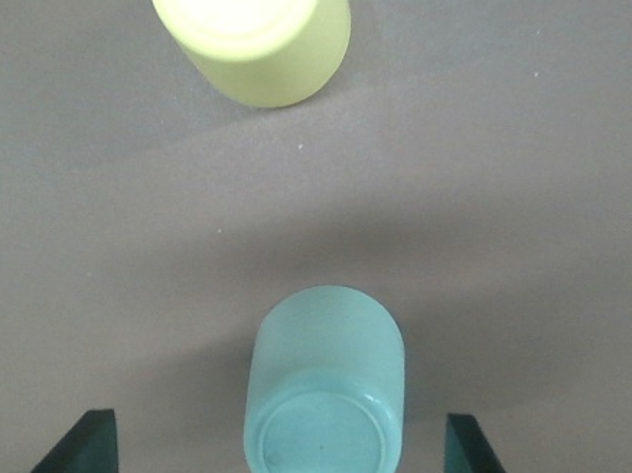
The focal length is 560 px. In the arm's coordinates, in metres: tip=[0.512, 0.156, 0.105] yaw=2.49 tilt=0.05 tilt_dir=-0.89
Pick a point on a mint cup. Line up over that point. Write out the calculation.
Mint cup: at (323, 417)
Going straight down, the gripper lands at: (294, 392)
Error right in the image ≈ 0.009 m
Error up in the image ≈ -0.009 m
Image right, in the arm's axes = (cos(yaw), sin(yaw)) = (cos(2.49), sin(2.49)) = (-0.795, 0.606)
Image up, in the arm's axes = (-sin(yaw), cos(yaw)) = (-0.606, -0.795)
Move = error right * image right + error up * image up = 0.009 * (-0.795, 0.606) + (-0.009) * (-0.606, -0.795) = (-0.002, 0.013) m
New position = tip + move = (0.512, 0.156) + (-0.002, 0.013) = (0.510, 0.169) m
Length of the move = sqrt((-0.002)^2 + 0.013^2) = 0.013 m
Already lined up (within 0.02 m)? 0.013 < 0.02, so yes
